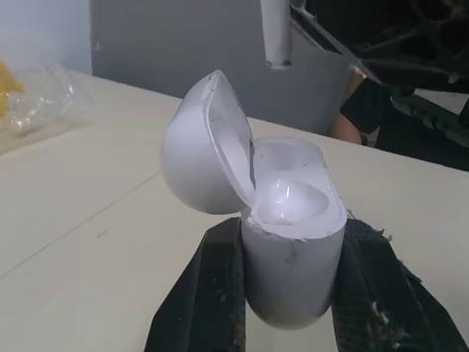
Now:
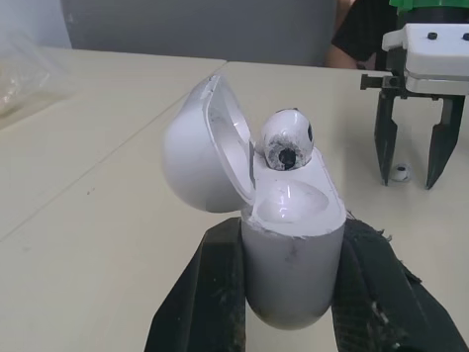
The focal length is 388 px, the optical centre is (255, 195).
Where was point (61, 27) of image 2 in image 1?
[87, 54]
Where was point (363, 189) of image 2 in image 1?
hidden
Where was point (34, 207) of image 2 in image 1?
[41, 235]
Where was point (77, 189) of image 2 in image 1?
[86, 223]
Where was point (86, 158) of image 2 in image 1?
[97, 192]
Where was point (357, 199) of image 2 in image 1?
hidden
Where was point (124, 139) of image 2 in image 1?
[136, 178]
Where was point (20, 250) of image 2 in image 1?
[22, 279]
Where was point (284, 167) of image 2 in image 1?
moved
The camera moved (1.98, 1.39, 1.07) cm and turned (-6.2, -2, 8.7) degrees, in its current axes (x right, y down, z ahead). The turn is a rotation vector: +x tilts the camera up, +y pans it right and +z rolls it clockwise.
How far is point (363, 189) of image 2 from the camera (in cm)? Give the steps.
In image 1: hidden, so can't triangulate
Depth by eye ≈ 31.5 cm
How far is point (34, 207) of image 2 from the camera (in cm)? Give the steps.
In image 1: (41, 235)
Lens distortion: small
With the camera's turn undone = (41, 235) rotated by (6.2, 2, -8.7) degrees = (65, 223)
Disparity in x = 65 - 34 = 31 px
Pixels from centre = 65 - 255 = -190 px
Depth = (focal length × move right - pixels from centre × move ahead) / disparity = (388 × 1.98 - (-190) × 1.07) / 31 = (768.24 - (-203.3)) / 31 = 971.54 / 31 = 31.3 cm
